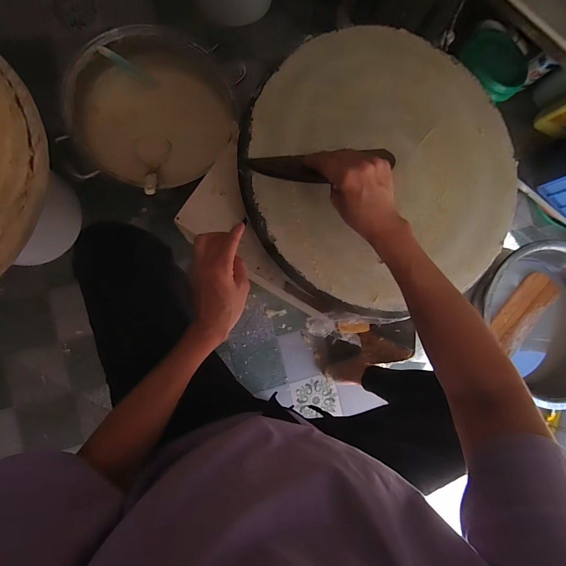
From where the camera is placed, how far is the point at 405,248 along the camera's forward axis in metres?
0.35

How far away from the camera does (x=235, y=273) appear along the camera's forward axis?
0.39m

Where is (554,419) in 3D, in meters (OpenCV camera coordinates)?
(0.905, 0.456, 1.007)

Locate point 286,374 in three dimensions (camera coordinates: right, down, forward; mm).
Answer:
(12, 273, 907)

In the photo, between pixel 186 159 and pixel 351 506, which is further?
pixel 186 159

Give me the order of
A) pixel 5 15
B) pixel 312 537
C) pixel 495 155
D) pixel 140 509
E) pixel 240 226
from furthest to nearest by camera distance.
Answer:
pixel 5 15, pixel 495 155, pixel 240 226, pixel 140 509, pixel 312 537

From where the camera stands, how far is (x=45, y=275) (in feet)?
2.56

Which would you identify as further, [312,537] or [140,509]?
[140,509]

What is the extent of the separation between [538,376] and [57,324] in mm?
1255

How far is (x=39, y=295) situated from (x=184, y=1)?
917 millimetres

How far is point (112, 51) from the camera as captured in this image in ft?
2.25

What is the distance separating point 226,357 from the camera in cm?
87.9

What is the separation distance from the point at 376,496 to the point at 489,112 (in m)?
0.65

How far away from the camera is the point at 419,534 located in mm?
220

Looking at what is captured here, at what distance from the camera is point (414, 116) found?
0.52 m

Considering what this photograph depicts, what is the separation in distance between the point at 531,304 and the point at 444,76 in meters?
0.54

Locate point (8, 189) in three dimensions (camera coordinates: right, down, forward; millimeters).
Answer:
(-388, -133, 428)

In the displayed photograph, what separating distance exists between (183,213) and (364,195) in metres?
0.43

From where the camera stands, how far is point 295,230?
477mm

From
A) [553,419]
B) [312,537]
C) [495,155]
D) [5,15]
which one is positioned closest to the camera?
[312,537]

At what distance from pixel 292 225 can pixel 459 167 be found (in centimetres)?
30.9

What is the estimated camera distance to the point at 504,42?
2.514 feet
